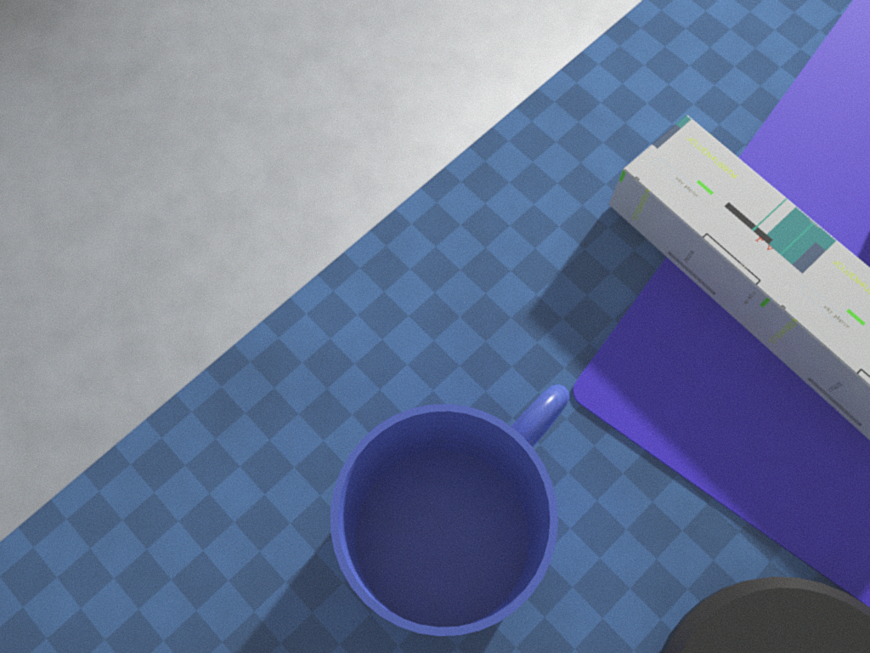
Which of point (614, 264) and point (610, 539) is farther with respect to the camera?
point (614, 264)

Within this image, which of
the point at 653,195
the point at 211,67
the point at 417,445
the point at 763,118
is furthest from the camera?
the point at 211,67

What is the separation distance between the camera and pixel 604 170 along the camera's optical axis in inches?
18.14

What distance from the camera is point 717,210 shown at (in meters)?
0.408

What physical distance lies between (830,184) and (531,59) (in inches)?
46.82

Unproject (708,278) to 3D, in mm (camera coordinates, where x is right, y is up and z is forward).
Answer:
(139, 24, 422)

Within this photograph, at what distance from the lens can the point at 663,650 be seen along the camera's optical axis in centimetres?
36.7

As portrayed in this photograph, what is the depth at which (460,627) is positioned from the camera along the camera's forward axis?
0.996 feet

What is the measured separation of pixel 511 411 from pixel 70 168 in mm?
1313

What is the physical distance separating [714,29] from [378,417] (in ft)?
1.005

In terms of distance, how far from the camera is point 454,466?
0.400m

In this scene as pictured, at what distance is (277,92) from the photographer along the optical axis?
154.0 centimetres

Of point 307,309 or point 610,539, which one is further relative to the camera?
point 307,309

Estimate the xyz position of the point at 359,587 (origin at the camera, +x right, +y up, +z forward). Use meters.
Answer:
(-0.028, -0.097, 0.308)

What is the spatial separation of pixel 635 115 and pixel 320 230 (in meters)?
1.018

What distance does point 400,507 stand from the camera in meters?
0.393

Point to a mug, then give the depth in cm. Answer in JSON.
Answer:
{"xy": [448, 515], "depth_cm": 39.2}

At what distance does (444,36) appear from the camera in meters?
1.584
